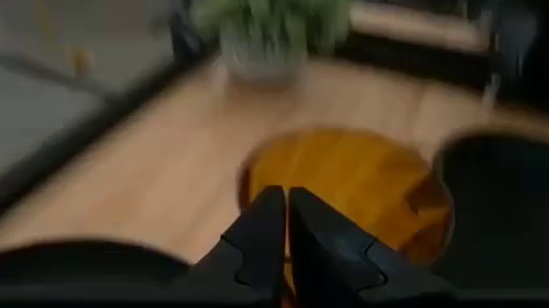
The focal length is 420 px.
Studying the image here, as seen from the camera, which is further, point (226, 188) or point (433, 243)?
point (226, 188)

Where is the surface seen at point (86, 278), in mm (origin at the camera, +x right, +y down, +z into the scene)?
(-112, 74, 249)

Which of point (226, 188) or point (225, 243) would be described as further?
point (226, 188)

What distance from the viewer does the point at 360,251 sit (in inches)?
2.84

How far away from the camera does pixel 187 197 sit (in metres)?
0.307

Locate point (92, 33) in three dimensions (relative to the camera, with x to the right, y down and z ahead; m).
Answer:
(-1.085, -0.718, 2.432)

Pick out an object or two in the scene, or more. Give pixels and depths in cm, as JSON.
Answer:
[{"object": "cup", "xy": [356, 192], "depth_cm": 18.8}]

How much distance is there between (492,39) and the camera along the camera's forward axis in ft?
1.589

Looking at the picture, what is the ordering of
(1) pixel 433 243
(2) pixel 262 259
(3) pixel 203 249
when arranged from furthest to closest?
(3) pixel 203 249 → (1) pixel 433 243 → (2) pixel 262 259

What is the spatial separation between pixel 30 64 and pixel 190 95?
2.148 meters

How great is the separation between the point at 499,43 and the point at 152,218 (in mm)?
410

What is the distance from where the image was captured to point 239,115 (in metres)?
0.389

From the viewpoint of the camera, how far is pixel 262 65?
0.405 m

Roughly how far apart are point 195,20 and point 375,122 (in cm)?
20.2

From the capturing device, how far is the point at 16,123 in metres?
1.762

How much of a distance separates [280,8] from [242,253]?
331 mm

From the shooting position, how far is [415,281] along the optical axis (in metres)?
0.063

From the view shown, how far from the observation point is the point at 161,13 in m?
2.683
